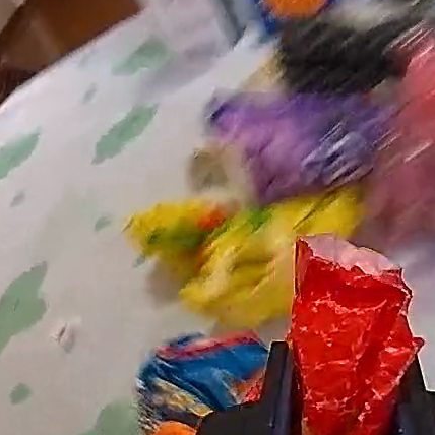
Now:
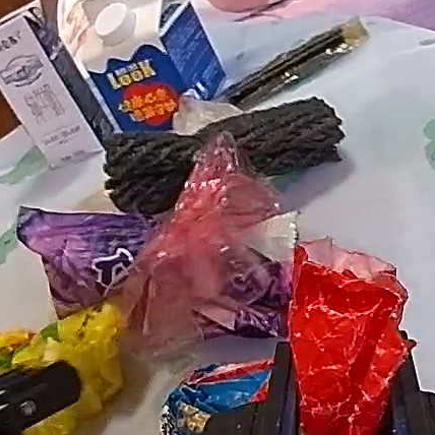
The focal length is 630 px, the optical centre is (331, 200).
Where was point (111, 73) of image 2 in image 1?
out of view
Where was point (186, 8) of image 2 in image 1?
out of view
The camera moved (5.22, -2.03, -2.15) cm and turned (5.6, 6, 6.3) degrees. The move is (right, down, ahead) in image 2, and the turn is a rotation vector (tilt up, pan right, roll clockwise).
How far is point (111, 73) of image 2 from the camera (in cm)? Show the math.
Match in image 1: out of view, so can't triangulate
Depth ≈ 43.8 cm
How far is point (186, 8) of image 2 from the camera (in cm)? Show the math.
Match in image 1: out of view, so can't triangulate
Depth ≈ 45.8 cm
